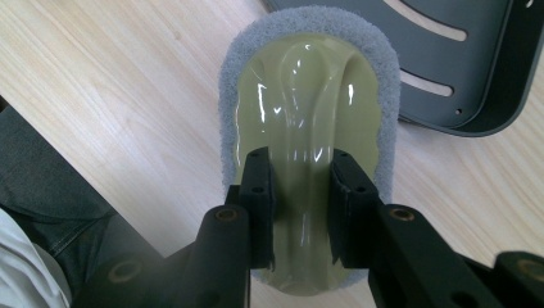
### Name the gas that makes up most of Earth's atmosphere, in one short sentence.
Nitrogen makes up most of Earth's atmosphere.

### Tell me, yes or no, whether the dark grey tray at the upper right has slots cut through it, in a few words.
Yes, it has slots.

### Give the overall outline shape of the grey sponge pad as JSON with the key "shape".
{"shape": "oval"}

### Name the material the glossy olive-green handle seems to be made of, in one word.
Plastic

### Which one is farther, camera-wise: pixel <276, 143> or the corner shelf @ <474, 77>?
the corner shelf @ <474, 77>

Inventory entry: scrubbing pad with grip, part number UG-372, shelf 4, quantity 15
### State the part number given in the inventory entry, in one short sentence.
The part number is UG-372.

